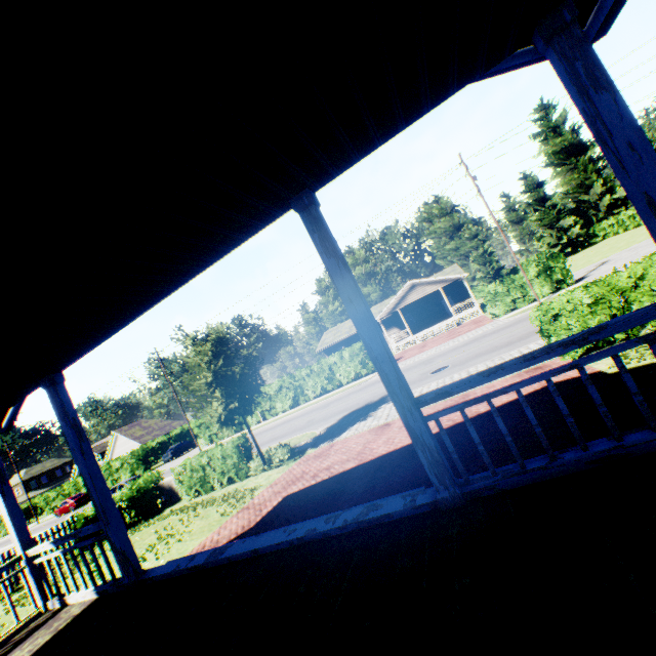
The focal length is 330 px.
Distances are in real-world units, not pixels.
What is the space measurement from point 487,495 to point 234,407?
12.1 m

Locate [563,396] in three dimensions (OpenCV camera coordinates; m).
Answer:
(4.99, 1.45, 6.96)

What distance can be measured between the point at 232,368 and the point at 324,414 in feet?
30.4

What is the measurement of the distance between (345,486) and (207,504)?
710cm

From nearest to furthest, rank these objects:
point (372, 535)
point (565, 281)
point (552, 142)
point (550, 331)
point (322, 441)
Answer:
1. point (372, 535)
2. point (550, 331)
3. point (322, 441)
4. point (565, 281)
5. point (552, 142)

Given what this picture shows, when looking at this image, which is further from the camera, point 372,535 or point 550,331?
point 550,331

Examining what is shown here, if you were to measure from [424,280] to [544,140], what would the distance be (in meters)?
56.5

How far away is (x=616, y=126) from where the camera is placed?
2.51 metres

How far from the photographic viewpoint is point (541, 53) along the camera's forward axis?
2777 mm

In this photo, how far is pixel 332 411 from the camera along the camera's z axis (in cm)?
2064

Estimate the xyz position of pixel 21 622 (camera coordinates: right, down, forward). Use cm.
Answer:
(-513, 492, 548)

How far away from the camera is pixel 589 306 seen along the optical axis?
9.57 m

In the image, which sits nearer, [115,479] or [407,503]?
[407,503]

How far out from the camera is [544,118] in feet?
214

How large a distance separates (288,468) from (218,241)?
10.8 metres

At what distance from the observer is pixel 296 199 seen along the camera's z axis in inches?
135

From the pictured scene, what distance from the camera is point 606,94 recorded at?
2518 mm

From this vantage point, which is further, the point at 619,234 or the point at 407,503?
the point at 619,234

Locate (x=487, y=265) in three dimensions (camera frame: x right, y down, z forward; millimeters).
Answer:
(30204, -11751, 62156)

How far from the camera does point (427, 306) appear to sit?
4088cm

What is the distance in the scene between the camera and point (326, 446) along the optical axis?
1343 cm

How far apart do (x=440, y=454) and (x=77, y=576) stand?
1034cm

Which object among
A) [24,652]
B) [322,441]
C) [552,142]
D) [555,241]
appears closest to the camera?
[24,652]
